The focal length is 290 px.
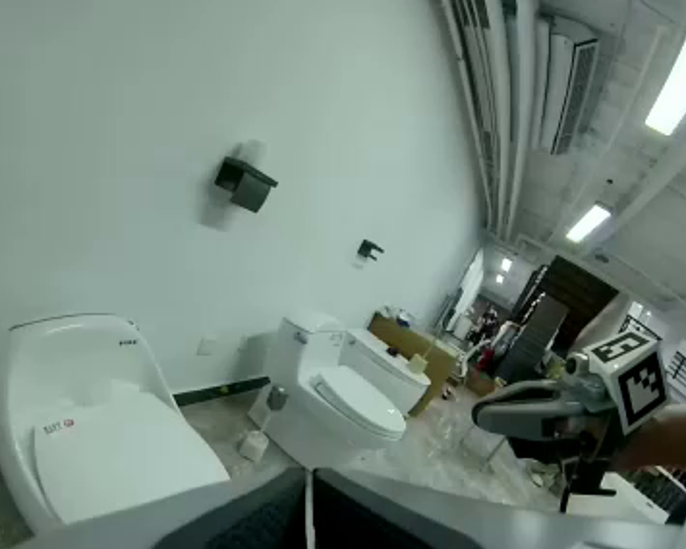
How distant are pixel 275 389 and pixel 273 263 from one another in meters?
0.585

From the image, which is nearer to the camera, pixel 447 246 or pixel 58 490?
pixel 58 490

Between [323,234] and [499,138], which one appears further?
[499,138]

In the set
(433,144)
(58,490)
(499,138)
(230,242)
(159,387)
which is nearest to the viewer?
(58,490)

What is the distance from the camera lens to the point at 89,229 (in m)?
0.659

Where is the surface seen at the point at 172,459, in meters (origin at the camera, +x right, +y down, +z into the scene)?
(-0.373, 0.401, 0.494)

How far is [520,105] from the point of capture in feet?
6.428

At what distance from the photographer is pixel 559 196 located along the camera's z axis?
3420 mm

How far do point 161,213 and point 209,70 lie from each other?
472 millimetres

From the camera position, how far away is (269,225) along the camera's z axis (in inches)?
49.22

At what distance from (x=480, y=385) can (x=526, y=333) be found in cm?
124.9

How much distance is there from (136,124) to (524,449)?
1059mm

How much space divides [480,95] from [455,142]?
0.449 meters

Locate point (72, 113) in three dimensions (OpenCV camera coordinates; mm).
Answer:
(-641, -438, 516)

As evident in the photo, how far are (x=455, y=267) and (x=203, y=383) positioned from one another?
4.132 meters

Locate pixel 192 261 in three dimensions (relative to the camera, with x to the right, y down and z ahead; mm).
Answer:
(-552, -60, 1000)

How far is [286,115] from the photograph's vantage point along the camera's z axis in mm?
1079

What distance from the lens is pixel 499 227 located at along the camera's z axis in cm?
479.4

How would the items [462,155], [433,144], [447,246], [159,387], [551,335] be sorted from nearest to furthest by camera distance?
[159,387], [433,144], [462,155], [447,246], [551,335]

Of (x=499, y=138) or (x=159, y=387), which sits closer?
(x=159, y=387)

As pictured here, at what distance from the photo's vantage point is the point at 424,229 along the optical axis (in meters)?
2.766

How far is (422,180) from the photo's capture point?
90.58 inches

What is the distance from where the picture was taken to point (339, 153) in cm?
141.9
